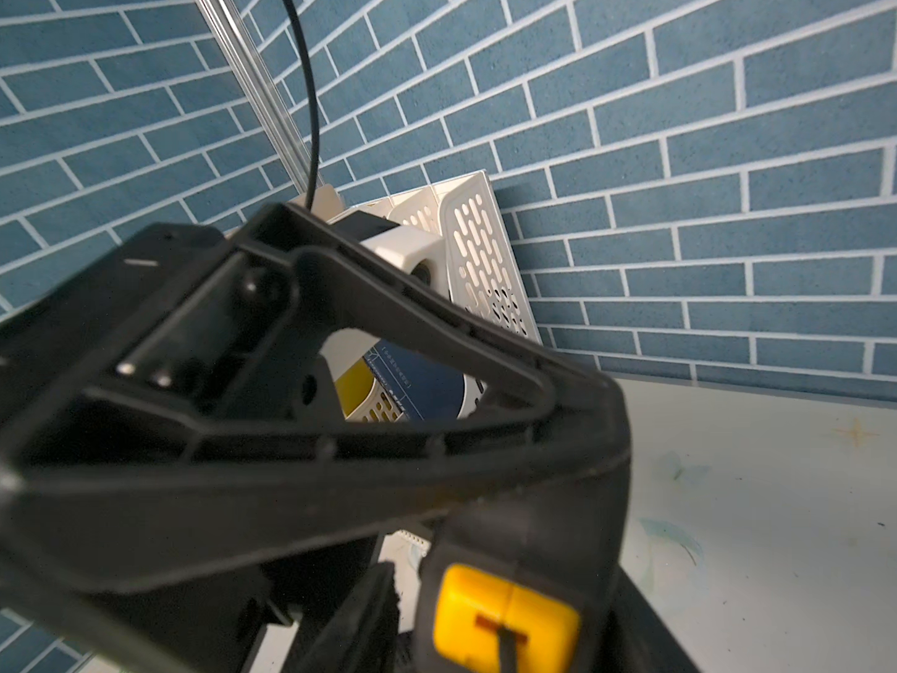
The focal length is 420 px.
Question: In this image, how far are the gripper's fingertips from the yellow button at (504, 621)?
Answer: 2.2 cm

